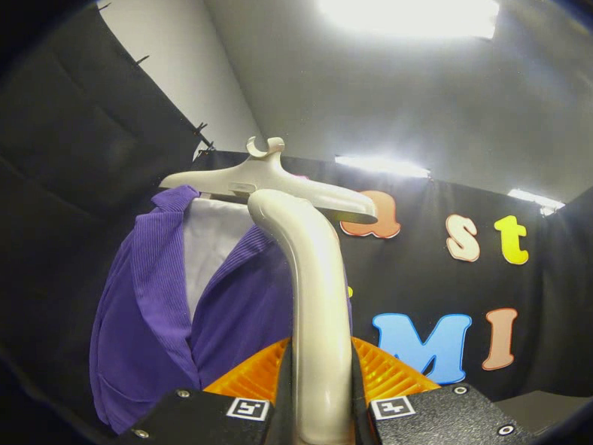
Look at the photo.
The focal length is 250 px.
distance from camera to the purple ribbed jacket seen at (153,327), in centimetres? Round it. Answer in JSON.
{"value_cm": 22}

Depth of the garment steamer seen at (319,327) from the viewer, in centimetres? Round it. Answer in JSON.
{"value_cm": 11}

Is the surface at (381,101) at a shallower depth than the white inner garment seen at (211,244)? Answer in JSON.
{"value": false}

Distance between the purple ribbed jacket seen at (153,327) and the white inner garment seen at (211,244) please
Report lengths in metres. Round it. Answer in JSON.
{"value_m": 0.15}

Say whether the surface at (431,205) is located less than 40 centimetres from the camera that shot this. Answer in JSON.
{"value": false}

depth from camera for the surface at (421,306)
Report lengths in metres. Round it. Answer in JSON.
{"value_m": 0.68}

